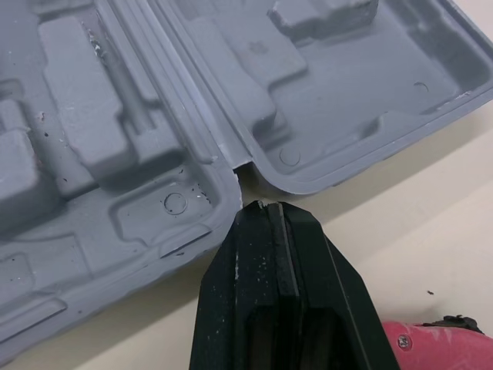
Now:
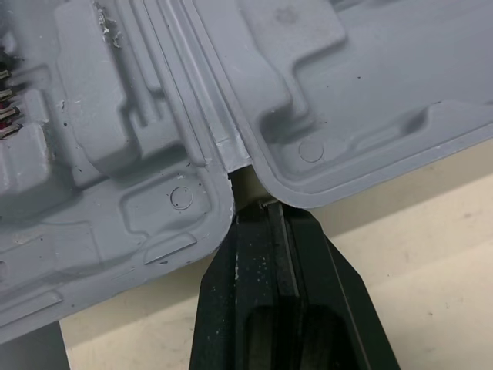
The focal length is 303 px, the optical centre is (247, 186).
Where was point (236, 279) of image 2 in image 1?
on the gripper
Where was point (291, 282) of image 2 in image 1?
on the gripper
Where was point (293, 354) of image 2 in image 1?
on the gripper
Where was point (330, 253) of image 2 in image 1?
on the gripper
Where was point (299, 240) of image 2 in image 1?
on the gripper
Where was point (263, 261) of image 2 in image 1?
on the gripper
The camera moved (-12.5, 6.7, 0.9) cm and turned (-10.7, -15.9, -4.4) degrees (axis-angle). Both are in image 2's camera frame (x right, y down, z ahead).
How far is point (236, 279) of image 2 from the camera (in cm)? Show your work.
Same point in image 1: it moves with the camera, so can't triangulate
Depth: about 6.0 cm
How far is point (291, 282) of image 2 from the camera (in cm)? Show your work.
Same point in image 1: it moves with the camera, so can't triangulate
Depth: about 6.0 cm
